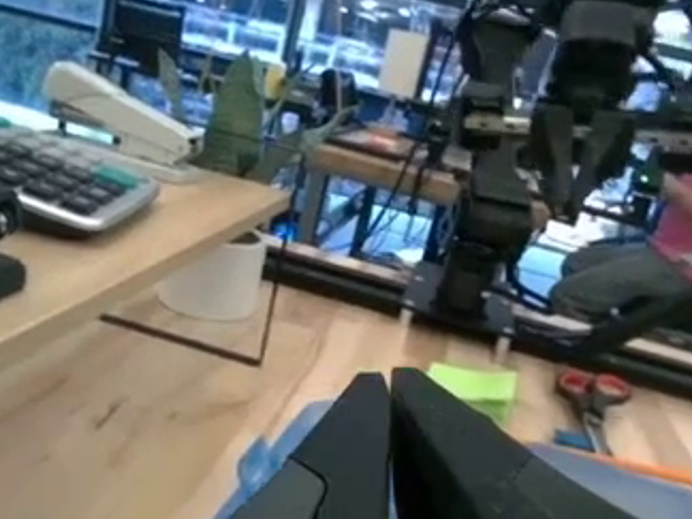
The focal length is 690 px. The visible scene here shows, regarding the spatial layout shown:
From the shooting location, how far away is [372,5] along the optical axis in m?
3.762

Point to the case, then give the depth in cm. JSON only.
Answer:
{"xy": [569, 494], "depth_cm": 6.6}

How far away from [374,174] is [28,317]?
5.827 ft

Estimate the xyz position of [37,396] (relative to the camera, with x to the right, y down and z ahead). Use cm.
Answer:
(-20.2, 8.9, 44.2)

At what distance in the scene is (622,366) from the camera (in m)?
0.738

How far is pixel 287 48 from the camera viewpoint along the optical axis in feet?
12.655

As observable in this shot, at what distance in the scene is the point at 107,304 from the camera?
0.876 ft

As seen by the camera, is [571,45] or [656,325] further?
[656,325]

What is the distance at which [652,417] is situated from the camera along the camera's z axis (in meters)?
0.662

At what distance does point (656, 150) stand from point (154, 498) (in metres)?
0.420

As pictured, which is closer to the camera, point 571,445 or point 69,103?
point 69,103

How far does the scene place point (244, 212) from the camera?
1.422 feet

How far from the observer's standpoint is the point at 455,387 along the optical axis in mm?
595

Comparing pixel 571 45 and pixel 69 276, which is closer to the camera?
pixel 69 276

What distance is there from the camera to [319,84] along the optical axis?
3877 millimetres

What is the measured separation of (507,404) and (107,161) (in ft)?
1.207

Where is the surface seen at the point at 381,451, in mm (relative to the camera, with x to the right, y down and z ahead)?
(4, 21, 76)

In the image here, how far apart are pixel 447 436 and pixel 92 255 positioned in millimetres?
243
